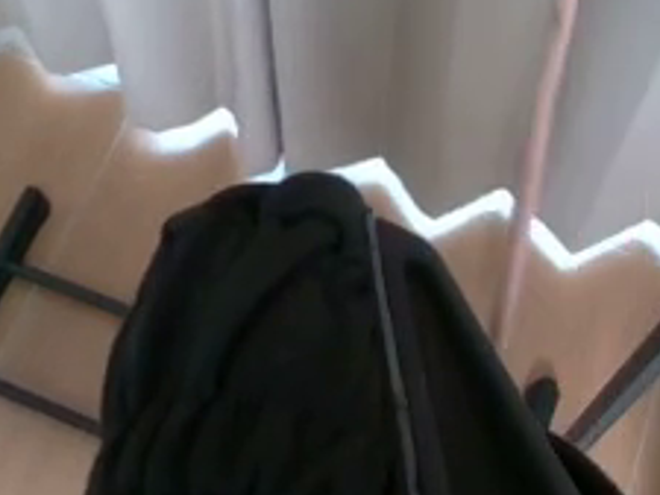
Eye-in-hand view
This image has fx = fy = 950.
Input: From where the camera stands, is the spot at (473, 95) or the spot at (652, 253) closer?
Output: the spot at (473, 95)
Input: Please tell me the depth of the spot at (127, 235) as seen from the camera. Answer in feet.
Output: Roughly 4.5 feet.
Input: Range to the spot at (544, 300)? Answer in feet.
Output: Looks like 4.3 feet.
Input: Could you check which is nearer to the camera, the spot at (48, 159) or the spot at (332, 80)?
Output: It looks like the spot at (332, 80) is nearer.
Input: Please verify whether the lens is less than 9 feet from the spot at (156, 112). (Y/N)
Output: Y
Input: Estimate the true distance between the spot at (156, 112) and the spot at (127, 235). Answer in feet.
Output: approx 0.6 feet
